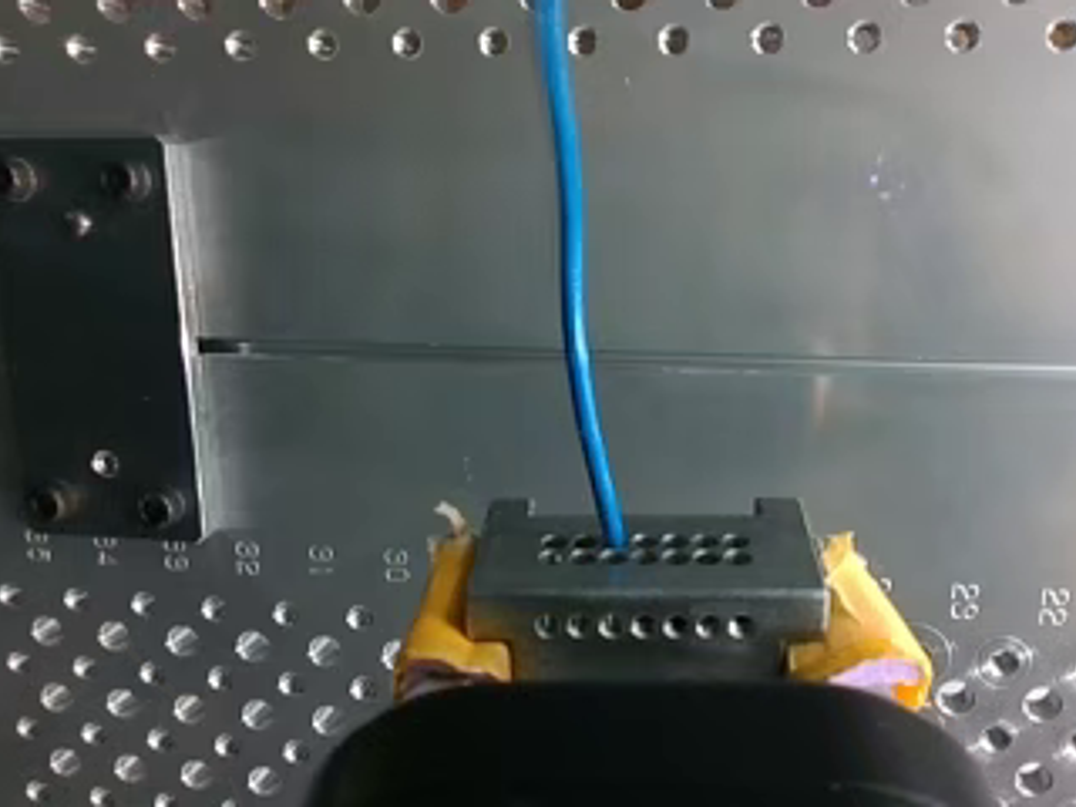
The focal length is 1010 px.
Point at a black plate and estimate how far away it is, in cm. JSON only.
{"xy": [85, 337], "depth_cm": 25.1}
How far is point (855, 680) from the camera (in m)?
0.112
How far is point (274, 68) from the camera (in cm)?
23.3
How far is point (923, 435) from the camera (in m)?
0.232
